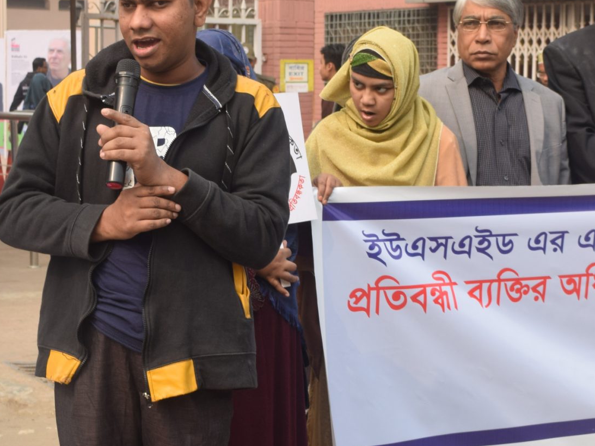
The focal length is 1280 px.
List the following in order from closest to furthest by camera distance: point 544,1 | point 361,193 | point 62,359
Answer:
point 62,359 < point 361,193 < point 544,1

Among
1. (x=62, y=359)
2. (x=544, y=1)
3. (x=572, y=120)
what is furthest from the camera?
(x=544, y=1)

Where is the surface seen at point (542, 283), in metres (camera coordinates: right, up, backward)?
(0.80, -0.20, -4.12)

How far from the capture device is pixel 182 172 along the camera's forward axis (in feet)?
9.33

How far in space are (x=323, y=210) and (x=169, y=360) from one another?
1004mm

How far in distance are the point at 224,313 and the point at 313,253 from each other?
846 millimetres

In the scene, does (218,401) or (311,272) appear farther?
(311,272)

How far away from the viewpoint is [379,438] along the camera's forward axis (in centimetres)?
382

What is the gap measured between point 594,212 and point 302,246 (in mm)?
1022

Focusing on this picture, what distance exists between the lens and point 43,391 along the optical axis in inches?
262

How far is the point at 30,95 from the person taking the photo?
15.3 m

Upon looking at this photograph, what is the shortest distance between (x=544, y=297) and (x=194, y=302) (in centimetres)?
155

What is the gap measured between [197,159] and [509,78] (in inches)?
65.0

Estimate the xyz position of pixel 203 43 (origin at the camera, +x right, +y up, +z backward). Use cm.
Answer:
(-23, 45, -323)

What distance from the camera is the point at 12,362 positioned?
23.9 feet

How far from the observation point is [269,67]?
14314 millimetres

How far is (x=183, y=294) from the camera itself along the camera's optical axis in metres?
2.96

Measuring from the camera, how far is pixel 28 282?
32.8 feet

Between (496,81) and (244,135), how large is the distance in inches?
58.3

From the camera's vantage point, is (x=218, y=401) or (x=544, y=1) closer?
(x=218, y=401)

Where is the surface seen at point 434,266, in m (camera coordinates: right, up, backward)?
(0.42, -0.13, -3.95)

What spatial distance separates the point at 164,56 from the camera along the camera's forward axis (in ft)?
9.83

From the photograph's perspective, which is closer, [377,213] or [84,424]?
[84,424]
